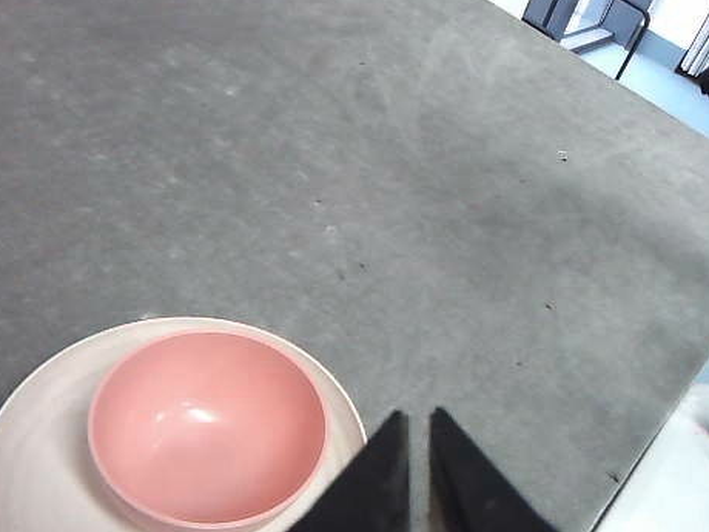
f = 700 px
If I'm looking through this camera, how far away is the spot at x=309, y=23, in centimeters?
86.9 cm
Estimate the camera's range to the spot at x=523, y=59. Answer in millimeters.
959 mm
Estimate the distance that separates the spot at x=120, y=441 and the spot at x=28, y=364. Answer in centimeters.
8.5 cm
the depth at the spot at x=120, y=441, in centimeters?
40.2 cm
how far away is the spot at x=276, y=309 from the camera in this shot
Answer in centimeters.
51.3 cm
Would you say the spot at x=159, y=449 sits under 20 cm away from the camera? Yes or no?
no
